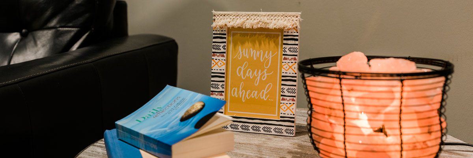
Can you tell how far the decorative photo frame @ (x=236, y=71) is from the camera?
Answer: 86.7 cm.
Report the depth value at the yellow print in frame @ (x=253, y=72).
Answer: 85.8 cm.
Could you estimate how far the pink himalayan salt chunk @ (x=392, y=65) is from the camera?
Answer: 63.2 cm.
Judging from the image, how far is the decorative photo frame @ (x=236, y=71) from the pink himalayan salt chunk @ (x=392, y=65)?
Answer: 30.5 cm.
distance from camera to the surface at (x=260, y=77)?
Answer: 85.6 cm.
